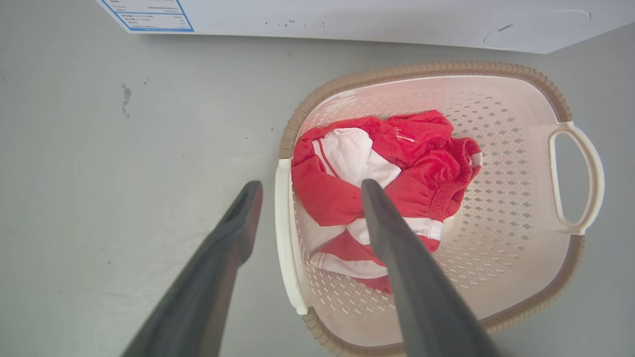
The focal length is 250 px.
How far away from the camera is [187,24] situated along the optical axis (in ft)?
0.917

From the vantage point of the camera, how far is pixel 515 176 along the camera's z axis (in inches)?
12.09

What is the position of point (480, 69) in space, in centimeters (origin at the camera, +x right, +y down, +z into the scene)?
(16.2, -10.8, 24.0)

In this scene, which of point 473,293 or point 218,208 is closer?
point 473,293

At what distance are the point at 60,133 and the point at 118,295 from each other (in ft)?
0.741

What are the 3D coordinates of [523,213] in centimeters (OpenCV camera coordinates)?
(25.2, 4.3, 30.0)

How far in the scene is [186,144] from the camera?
1.106 feet

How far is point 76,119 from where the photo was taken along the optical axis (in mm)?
317

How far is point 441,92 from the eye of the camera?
284 mm

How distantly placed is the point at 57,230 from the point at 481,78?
1.771 feet

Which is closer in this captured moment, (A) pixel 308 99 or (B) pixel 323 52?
(A) pixel 308 99

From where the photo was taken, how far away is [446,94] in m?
0.290

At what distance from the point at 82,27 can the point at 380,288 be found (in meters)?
0.513

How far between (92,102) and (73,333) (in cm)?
30.3

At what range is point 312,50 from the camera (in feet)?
1.175

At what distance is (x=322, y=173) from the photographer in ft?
1.022

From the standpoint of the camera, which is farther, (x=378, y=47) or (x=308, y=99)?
(x=378, y=47)

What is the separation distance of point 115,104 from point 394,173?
0.376 m

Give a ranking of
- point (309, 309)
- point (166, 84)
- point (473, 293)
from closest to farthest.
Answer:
point (309, 309) < point (473, 293) < point (166, 84)

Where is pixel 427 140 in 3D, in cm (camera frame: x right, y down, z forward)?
(14.8, -5.2, 33.4)

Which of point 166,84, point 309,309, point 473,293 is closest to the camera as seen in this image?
point 309,309

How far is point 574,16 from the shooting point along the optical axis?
27.9 centimetres

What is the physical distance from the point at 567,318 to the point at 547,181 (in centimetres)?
36.8
